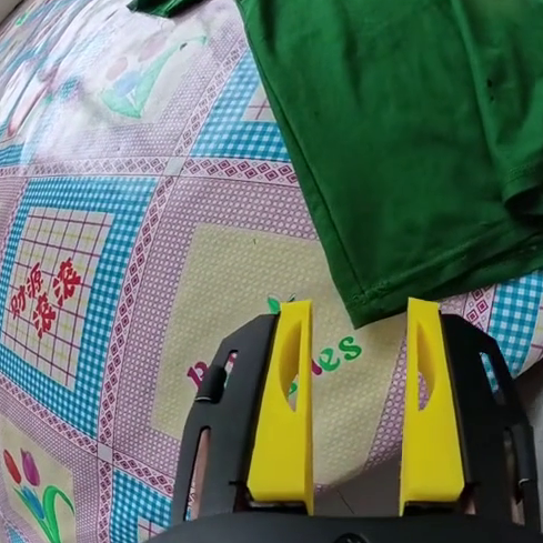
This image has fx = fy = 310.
Q1. Next: the point at 458,491 or the point at 352,220, which is closer to the camera? Reply in plain English.
A1. In this photo, of the point at 458,491 and the point at 352,220, the one closer to the camera is the point at 458,491.

Q2. Please compare the point at 122,538 and the point at 530,330 and say which is nearer to the camera. Reply in plain English.
A2. In this photo, of the point at 122,538 and the point at 530,330, the one closer to the camera is the point at 530,330.

Q3. How far into the scene is the point at 140,444, counting from the camera? Measure in cm. Reply in plain English.
A3. The z-distance from the camera to the point at 140,444 is 24.7 cm.

Q4. Any idea how far the point at 458,491 is from the point at 530,330? Measure in cm. Reply in plain English.
A4. The point at 530,330 lies at a distance from the point at 458,491 of about 18.6 cm.

